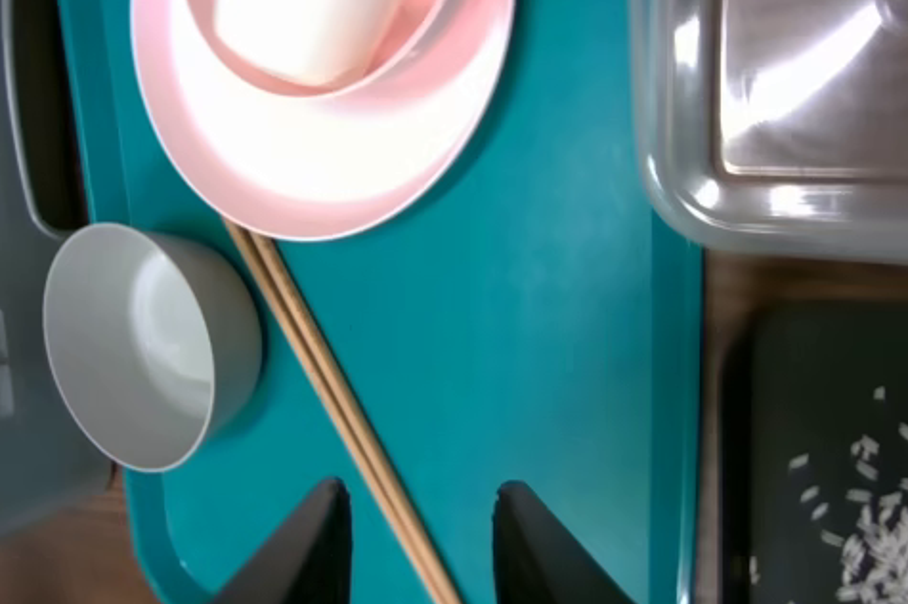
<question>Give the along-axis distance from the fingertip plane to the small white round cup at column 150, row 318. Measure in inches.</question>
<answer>9.1 in</answer>
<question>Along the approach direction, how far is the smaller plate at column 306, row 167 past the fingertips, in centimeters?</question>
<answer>20.4 cm</answer>
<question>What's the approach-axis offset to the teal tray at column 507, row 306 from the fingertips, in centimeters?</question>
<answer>15.5 cm</answer>
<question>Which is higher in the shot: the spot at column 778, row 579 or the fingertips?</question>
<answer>The fingertips</answer>
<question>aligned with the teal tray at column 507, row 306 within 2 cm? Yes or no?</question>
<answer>No</answer>
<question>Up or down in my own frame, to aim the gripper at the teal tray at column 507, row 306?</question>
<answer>Down</answer>
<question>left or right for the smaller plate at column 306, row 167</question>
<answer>Left</answer>
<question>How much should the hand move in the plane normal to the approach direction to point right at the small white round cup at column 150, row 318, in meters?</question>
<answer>0.150 m to the left and 0.087 m down</answer>
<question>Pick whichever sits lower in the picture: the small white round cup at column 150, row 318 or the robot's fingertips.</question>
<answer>The robot's fingertips</answer>
